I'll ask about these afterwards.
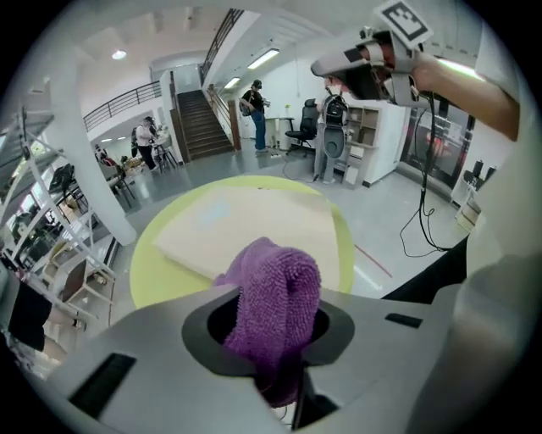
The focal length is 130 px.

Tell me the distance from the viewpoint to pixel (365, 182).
1.88 m
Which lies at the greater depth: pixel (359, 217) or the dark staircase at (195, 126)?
The dark staircase at (195, 126)
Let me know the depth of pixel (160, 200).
1.35 m
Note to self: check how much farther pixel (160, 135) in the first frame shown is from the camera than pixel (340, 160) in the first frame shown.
0.33 m
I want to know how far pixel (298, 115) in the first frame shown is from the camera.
2.40 m
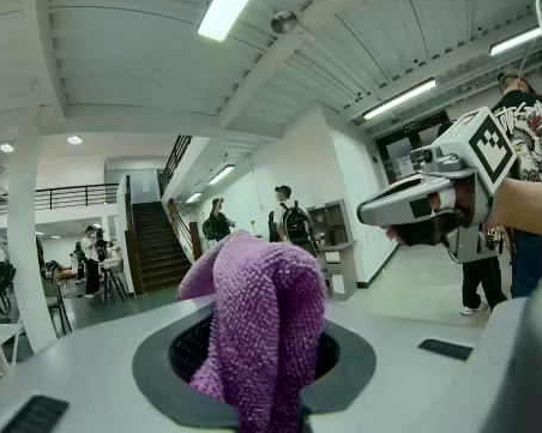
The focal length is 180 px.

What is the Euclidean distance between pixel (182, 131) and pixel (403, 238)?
2.51 m
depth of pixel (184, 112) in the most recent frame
1.98 m
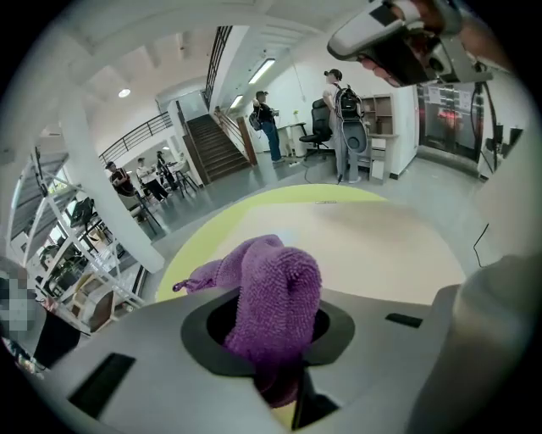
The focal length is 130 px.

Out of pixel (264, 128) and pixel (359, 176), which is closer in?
Pixel (359, 176)
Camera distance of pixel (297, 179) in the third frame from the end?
2.17 m
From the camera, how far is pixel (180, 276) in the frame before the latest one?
3.58 m
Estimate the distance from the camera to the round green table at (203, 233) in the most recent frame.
0.38 m
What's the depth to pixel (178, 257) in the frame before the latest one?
4.07 m
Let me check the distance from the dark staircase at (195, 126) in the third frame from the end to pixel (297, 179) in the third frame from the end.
3.61 m
